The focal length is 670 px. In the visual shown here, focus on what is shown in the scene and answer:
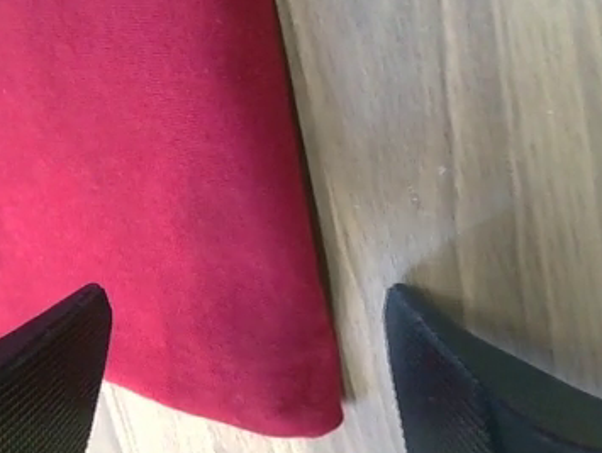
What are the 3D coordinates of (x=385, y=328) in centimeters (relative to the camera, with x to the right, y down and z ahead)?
(2.0, 2.3, 15.5)

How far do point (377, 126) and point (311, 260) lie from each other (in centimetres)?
3.7

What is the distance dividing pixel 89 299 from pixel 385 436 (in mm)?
85

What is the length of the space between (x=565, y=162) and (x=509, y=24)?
0.026 metres

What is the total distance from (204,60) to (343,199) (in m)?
0.044

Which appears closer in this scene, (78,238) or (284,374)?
(284,374)

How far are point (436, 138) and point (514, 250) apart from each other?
2.7 cm

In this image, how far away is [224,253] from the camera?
165mm

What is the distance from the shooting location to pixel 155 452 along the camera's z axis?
0.239 meters

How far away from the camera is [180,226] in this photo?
0.170 m

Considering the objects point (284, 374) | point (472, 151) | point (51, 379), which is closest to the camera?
point (51, 379)

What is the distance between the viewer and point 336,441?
182 mm

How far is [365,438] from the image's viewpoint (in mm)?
175

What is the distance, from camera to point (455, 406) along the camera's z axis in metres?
0.096

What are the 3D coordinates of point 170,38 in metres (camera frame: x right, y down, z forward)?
(-0.029, -0.042, 0.148)

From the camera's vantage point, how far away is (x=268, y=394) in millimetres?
172

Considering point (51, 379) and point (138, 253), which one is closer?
point (51, 379)

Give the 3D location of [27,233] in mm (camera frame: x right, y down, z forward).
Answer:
(-88, 2, 209)

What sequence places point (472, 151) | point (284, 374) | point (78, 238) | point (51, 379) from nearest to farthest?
point (51, 379) → point (472, 151) → point (284, 374) → point (78, 238)

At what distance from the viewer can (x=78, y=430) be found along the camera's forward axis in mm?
124

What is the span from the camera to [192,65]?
0.483 feet

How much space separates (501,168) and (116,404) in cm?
17.4

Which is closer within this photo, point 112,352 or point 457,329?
point 457,329
